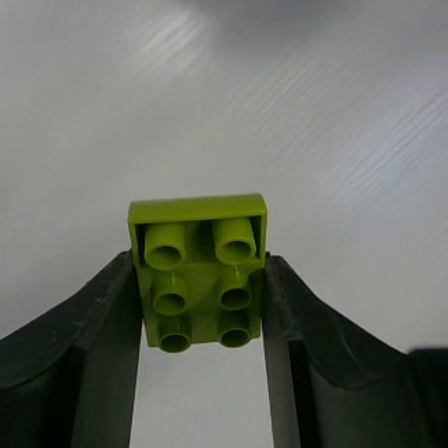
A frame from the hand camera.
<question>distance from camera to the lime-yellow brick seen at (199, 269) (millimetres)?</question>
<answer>130 mm</answer>
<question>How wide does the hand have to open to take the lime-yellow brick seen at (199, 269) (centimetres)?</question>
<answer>3.1 cm</answer>
